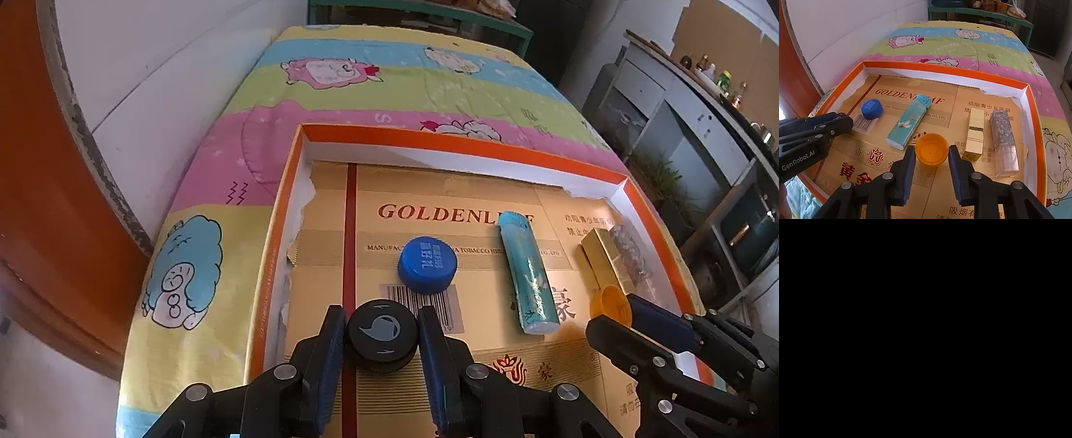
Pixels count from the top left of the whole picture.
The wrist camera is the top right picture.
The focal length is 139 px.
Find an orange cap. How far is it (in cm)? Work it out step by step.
Pixel: (932, 149)
Edge pixels: (931, 133), (931, 166)
Apparent span = 166 - 133 = 33 px
Physical span: about 3.0 cm
Depth = focal length * physical span / apparent span = 139 * 3.0 / 33 = 12.6 cm
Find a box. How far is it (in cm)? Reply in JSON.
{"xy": [945, 67], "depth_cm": 20.5}
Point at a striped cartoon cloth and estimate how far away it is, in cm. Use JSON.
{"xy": [956, 46], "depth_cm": 32.6}
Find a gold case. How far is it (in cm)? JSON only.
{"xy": [975, 134], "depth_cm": 14.1}
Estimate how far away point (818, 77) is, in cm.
22.9
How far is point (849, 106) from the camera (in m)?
0.199
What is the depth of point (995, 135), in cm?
14.7
